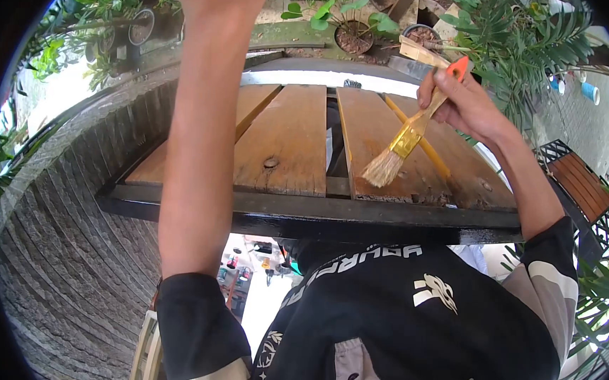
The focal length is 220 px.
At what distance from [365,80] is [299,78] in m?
0.276

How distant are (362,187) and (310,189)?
5.9 centimetres

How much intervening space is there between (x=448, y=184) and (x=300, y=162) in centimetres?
22.3

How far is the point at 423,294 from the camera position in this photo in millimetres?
159

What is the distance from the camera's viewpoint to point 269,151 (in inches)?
11.82

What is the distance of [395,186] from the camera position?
245 millimetres

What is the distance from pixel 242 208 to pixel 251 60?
1063mm

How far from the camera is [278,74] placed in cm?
78.0

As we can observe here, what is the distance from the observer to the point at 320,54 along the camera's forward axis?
5.379 feet

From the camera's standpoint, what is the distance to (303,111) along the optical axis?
1.483 feet

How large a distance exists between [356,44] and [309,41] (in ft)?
1.608

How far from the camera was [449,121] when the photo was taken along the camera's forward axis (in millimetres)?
222

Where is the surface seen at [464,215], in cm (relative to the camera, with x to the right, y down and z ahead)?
(20.2, 3.0, 22.0)

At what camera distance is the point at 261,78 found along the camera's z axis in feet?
2.581

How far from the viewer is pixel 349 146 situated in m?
0.327

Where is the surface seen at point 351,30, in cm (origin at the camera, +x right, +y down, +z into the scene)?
(30.7, -116.0, 122.7)

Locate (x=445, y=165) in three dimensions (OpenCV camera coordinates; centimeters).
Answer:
(22.8, -4.3, 29.9)
